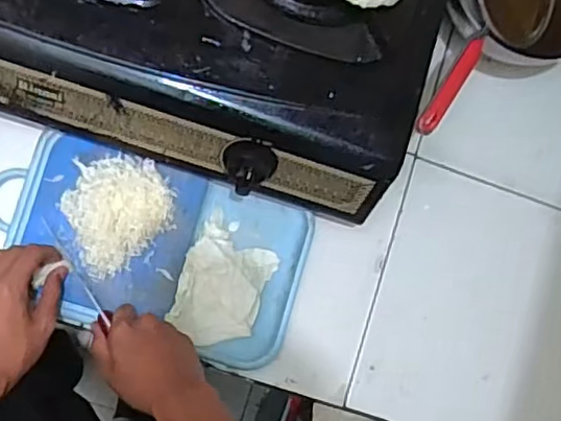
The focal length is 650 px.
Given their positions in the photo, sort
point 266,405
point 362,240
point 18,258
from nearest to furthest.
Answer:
1. point 18,258
2. point 362,240
3. point 266,405

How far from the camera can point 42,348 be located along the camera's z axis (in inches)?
22.62

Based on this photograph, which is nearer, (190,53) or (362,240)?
(190,53)

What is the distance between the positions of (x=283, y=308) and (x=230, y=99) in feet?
0.752

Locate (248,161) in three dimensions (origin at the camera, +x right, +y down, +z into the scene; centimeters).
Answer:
(-3.3, -4.5, 64.2)

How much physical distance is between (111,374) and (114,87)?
0.268m

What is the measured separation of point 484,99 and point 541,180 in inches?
4.69

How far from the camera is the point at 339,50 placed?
640mm

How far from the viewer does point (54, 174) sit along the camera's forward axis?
662 millimetres

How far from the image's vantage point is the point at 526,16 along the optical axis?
2.529 ft

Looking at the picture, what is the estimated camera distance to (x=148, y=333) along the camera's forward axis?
582 millimetres

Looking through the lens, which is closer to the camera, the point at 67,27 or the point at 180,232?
the point at 67,27

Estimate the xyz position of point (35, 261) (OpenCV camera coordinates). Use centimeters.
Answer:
(-23.3, 4.9, 59.4)

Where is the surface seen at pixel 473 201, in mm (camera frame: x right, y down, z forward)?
(220, -7, 776)

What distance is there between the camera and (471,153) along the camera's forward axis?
831 mm

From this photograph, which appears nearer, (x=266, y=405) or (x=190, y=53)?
(x=190, y=53)

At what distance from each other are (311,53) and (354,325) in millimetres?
297

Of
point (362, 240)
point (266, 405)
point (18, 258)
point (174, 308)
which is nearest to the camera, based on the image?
point (18, 258)

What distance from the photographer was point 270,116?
62.2 cm

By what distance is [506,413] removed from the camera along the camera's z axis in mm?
743

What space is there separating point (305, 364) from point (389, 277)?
137 mm

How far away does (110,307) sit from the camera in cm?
64.3

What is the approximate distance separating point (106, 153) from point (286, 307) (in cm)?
25.1
